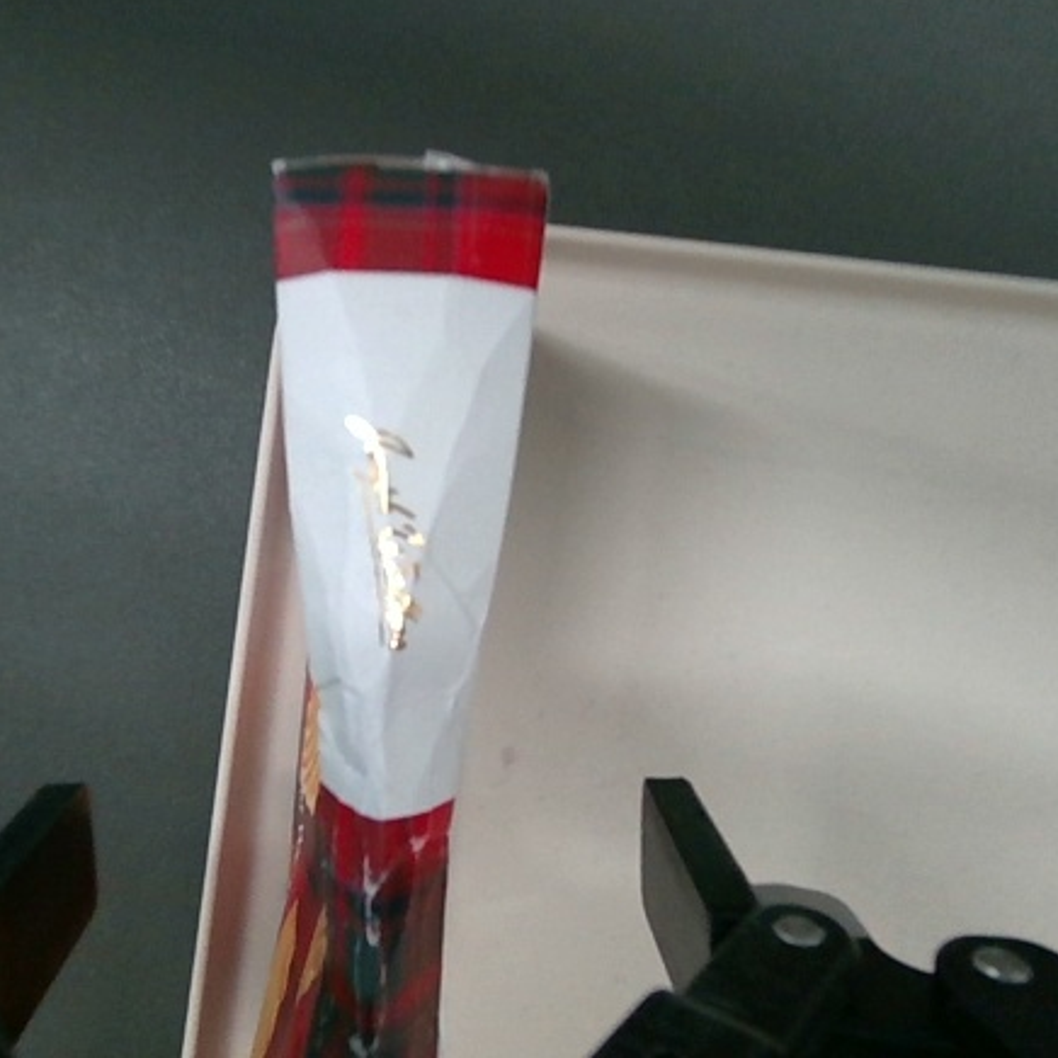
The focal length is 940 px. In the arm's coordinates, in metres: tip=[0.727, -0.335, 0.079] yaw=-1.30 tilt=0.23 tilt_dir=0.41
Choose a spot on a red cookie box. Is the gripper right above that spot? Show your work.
Red cookie box: at (404, 452)
Where the gripper would land: (360, 789)
Error right in the image: about 0.011 m
Error up in the image: about 0.055 m
Image right, in the arm's axes = (cos(yaw), sin(yaw)) = (cos(-1.30), sin(-1.30)) = (0.267, -0.964)
Image up, in the arm's axes = (-sin(yaw), cos(yaw)) = (0.964, 0.267)
Move = error right * image right + error up * image up = 0.011 * (0.267, -0.964) + 0.055 * (0.964, 0.267) = (0.056, 0.004) m
Target = tip + move = (0.727, -0.335) + (0.056, 0.004) = (0.783, -0.331) m
Length of the move = sqrt(0.056^2 + 0.004^2) = 0.056 m
Lined up (within 0.02 m)? 0.056 >= 0.02, so no
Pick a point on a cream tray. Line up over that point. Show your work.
Cream tray: at (860, 624)
Where the gripper would land: (360, 789)
Error right in the image: about 0.117 m
Error up in the image: about 0.021 m
Image right, in the arm's axes = (cos(yaw), sin(yaw)) = (cos(-1.30), sin(-1.30)) = (0.267, -0.964)
Image up, in the arm's axes = (-sin(yaw), cos(yaw)) = (0.964, 0.267)
Move = error right * image right + error up * image up = 0.117 * (0.267, -0.964) + 0.021 * (0.964, 0.267) = (0.051, -0.107) m
Target = tip + move = (0.727, -0.335) + (0.051, -0.107) = (0.778, -0.442) m
Length of the move = sqrt(0.051^2 + (-0.107)^2) = 0.119 m
Lined up before the move (within 0.02 m)? 0.119 >= 0.02, so no
